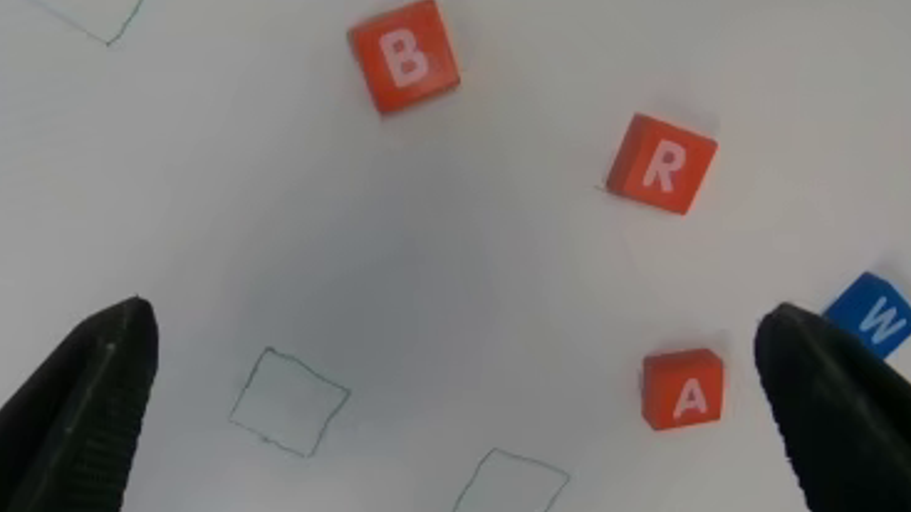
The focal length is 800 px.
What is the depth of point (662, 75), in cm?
29.3
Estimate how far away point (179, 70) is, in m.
0.271
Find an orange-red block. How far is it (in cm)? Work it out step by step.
Position in the image: (682, 382)
Opposite edges: (642, 389), (721, 389)
Size in pixels = 721 - 642 = 79 px
Real size ≈ 3.3 cm
Distance = focal length · real size / size in pixels = 800 · 3.3 / 79 = 33.4 cm
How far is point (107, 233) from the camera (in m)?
0.290
